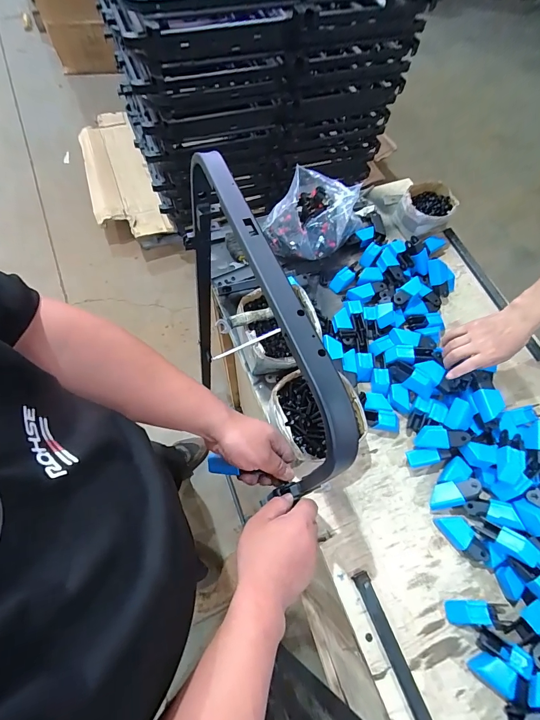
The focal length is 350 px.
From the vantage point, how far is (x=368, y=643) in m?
0.510

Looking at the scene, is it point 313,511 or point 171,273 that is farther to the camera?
point 171,273

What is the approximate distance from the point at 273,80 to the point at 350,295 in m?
1.049

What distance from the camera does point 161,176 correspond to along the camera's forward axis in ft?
5.066

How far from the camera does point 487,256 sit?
213.6 centimetres

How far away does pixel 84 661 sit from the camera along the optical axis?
0.205 meters

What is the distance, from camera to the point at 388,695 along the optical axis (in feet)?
1.583

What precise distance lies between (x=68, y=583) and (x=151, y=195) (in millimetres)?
2053

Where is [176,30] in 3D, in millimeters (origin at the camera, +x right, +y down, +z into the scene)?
(-306, -1075, 1131)

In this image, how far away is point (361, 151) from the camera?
1.760 m

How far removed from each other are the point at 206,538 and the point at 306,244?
103.1cm

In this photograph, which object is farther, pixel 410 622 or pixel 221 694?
pixel 410 622

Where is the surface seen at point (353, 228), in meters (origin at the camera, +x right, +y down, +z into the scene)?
(0.195, -0.308, 0.815)

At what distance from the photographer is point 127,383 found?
373 millimetres

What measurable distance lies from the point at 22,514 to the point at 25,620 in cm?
5.7

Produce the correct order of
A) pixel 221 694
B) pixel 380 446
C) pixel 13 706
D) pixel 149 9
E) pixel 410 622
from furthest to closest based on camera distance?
pixel 149 9
pixel 380 446
pixel 410 622
pixel 221 694
pixel 13 706

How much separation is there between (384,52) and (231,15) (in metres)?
0.606

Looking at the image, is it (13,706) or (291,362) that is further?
(291,362)

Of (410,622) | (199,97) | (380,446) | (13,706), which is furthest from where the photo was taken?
(199,97)

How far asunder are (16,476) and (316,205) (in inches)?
30.99

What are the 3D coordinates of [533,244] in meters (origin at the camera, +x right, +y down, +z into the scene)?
(1.543, -0.677, 2.034)

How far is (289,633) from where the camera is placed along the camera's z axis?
115.2 centimetres

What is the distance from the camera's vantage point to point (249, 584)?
13.97 inches
